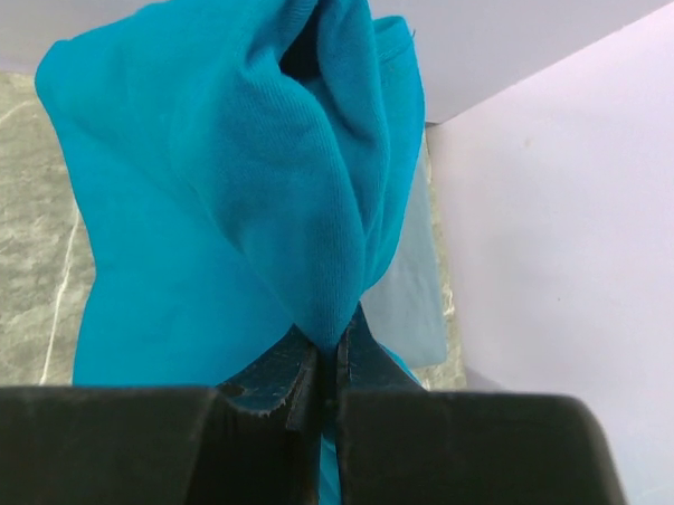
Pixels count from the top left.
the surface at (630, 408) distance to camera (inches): 15
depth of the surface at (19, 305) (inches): 11
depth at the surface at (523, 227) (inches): 18
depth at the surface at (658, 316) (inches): 14
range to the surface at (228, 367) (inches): 7
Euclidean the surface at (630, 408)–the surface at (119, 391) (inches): 18
